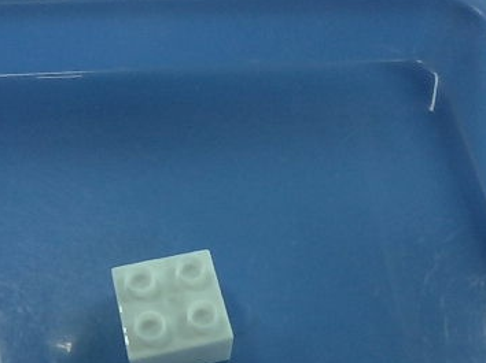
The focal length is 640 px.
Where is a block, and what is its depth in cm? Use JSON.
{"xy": [172, 306], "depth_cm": 19.7}
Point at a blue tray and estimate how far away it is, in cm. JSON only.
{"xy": [357, 134], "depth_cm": 26.4}
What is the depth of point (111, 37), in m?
0.260
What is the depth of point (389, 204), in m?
0.247
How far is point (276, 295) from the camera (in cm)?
22.5
